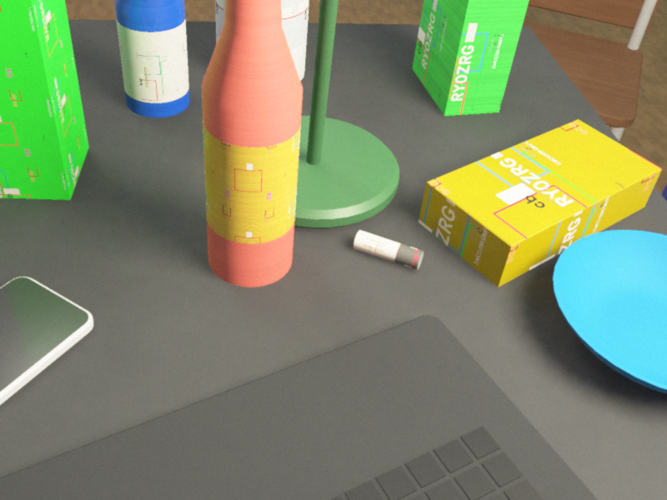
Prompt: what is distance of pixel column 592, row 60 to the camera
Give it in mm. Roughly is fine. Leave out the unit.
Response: 1843

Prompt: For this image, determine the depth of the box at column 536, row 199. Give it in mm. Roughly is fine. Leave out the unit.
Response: 540

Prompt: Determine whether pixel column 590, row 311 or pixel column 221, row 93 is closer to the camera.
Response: pixel column 221, row 93

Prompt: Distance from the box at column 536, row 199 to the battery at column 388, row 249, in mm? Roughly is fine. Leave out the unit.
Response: 118

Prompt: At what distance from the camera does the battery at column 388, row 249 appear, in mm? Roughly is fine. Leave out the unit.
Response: 527

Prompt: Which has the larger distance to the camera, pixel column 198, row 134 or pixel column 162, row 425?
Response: pixel column 198, row 134

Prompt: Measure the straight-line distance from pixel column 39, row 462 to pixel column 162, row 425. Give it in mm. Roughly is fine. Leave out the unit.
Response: 65

